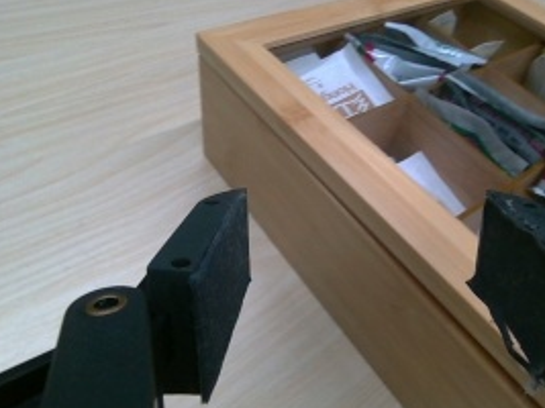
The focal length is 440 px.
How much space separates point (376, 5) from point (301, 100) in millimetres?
118

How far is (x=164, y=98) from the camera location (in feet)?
1.061

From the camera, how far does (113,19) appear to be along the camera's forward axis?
384mm

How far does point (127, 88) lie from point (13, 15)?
0.427 feet

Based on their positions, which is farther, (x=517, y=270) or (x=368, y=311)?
(x=368, y=311)

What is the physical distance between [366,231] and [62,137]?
21.3 centimetres

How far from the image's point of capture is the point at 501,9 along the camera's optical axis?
0.286 m

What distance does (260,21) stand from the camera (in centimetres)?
24.3

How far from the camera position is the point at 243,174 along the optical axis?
0.813 ft

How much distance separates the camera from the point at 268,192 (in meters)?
0.229

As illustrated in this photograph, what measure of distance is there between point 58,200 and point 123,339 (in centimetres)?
22.1

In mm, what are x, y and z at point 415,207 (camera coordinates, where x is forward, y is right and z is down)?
(159, 53, 1)

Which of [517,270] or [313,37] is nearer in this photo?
[517,270]

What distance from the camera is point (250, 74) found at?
20.8cm

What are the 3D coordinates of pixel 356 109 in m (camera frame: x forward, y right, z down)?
(0.230, 0.045, -0.050)

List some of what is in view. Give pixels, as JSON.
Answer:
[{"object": "tea box", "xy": [427, 192]}]

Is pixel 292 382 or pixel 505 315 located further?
pixel 292 382

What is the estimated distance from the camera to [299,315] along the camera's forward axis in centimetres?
22.5
